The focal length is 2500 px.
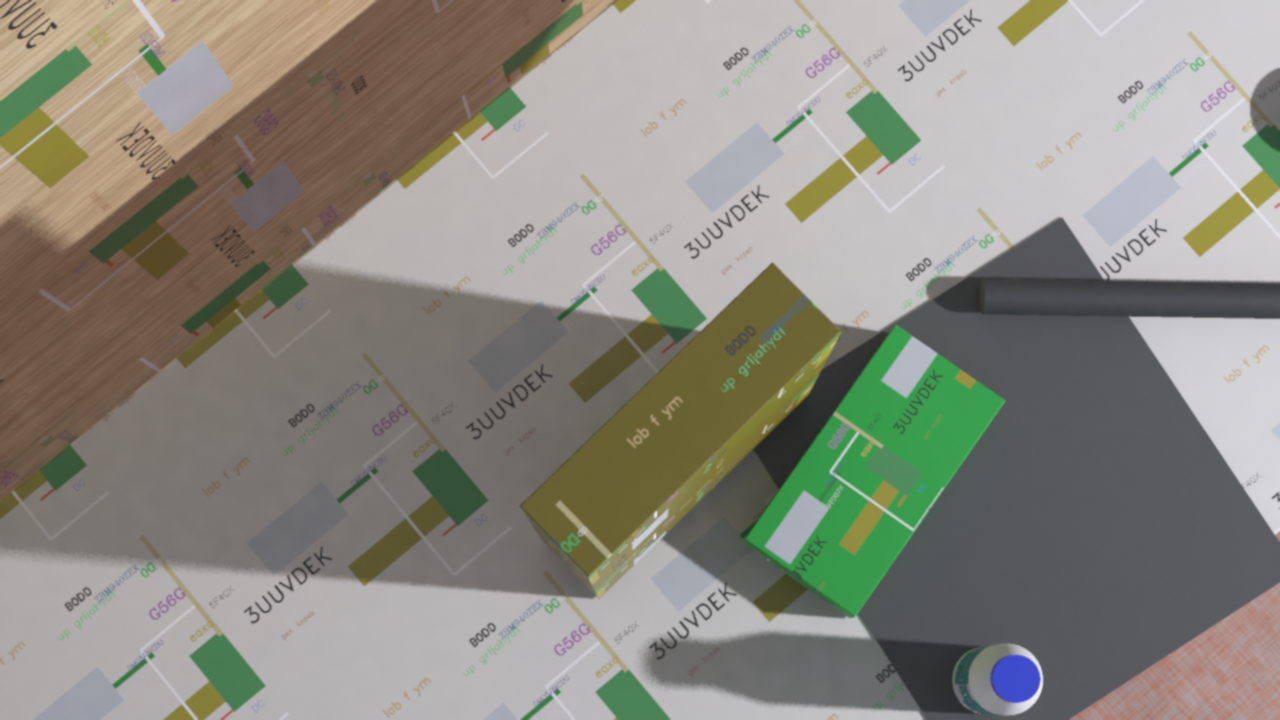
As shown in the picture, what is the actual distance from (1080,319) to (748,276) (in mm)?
233

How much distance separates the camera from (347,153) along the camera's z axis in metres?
2.19

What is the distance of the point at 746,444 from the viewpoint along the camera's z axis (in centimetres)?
160.7

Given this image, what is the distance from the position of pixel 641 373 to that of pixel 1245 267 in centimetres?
42.8

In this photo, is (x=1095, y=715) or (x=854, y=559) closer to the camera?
(x=854, y=559)

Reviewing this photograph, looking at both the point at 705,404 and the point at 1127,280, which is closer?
the point at 705,404

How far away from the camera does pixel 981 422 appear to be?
169.2 centimetres

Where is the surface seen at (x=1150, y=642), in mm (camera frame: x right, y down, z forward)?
(349, 193, 1711)

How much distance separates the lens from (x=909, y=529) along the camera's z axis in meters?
1.68

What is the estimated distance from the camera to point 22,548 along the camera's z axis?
5.657 ft

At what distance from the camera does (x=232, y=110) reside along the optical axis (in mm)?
1866

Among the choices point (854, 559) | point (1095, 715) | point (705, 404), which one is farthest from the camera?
point (1095, 715)

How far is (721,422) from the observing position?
142.2cm

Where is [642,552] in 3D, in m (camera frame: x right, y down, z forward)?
(0.002, 0.128, 1.671)

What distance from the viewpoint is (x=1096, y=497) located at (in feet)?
5.66

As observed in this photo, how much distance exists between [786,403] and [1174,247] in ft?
1.12

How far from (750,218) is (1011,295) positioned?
0.621 ft
